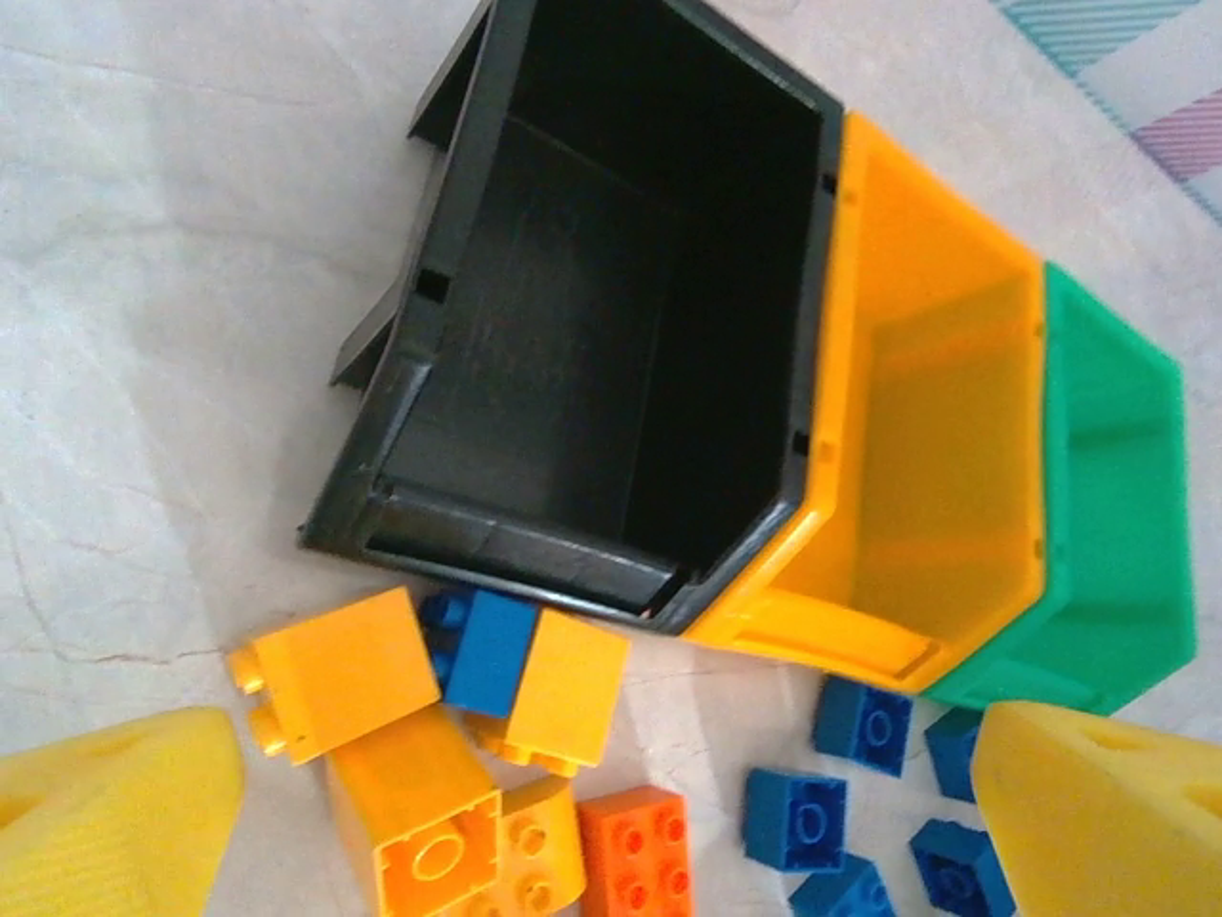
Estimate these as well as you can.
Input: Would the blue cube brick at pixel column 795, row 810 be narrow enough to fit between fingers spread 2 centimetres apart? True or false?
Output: False
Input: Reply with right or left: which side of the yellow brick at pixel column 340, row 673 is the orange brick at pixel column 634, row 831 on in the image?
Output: Right
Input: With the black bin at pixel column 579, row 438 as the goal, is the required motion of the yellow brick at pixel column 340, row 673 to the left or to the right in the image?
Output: Right
